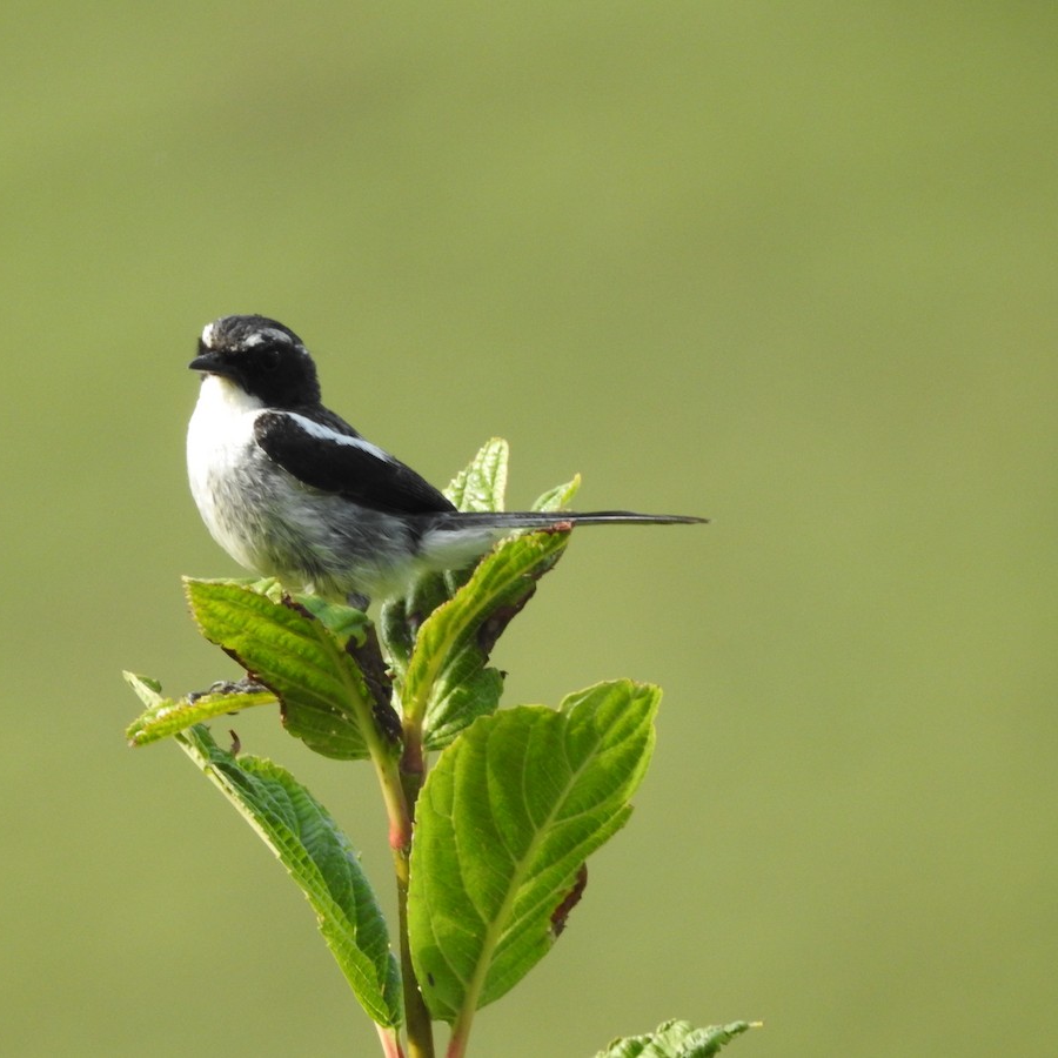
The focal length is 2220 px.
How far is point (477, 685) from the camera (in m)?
0.348
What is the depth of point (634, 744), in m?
0.329
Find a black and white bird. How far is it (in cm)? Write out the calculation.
Pixel: (322, 477)
Edges: (195, 414), (703, 520)
Size in pixels = sqrt((703 - 195)^2 + (520 - 414)^2) = 519 px
Physical size ≈ 12.8 cm
Depth = focal length * physical size / size in pixels = 2220 * 12.8 / 519 = 54.8 cm
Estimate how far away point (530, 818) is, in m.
0.331
